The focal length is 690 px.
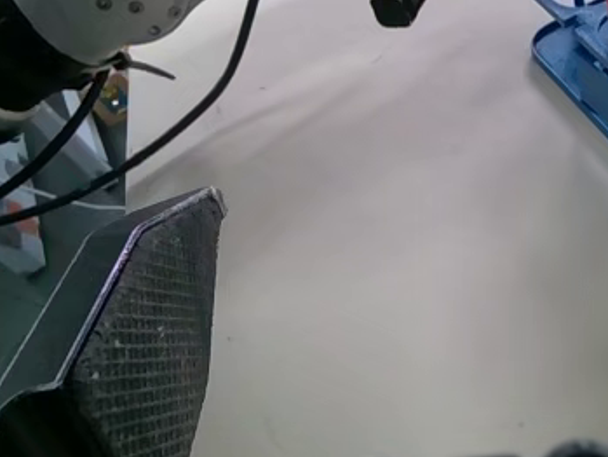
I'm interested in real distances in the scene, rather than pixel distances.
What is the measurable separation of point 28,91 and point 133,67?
138mm

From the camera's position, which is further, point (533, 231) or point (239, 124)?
point (239, 124)

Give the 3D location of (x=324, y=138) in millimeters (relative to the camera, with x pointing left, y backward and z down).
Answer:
(-10, -324, -43)

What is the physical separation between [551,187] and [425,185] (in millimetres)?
51

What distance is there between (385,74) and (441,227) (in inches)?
4.07

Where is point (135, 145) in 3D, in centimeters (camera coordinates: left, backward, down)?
(8.9, -37.6, -4.5)

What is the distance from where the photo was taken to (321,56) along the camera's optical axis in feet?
1.192

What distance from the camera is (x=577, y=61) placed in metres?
0.257

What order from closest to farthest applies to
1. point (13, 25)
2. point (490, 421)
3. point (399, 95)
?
point (490, 421), point (13, 25), point (399, 95)

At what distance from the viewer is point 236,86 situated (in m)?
0.375

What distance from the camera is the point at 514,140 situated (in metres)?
0.280

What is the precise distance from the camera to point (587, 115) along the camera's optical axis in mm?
265

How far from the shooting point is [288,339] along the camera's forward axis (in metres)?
0.262

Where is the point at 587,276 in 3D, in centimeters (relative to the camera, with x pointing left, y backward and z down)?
(-9.8, -23.0, 1.7)

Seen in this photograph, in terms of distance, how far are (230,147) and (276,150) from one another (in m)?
0.028

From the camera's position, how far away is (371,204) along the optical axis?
28.8cm

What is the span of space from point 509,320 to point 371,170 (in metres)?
0.097

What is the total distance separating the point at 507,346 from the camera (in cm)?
22.6

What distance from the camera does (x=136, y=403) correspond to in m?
0.074

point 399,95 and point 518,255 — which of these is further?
point 399,95

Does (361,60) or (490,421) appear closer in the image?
(490,421)

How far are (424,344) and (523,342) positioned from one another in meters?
0.034

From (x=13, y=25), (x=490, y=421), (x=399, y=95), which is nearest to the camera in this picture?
(x=490, y=421)
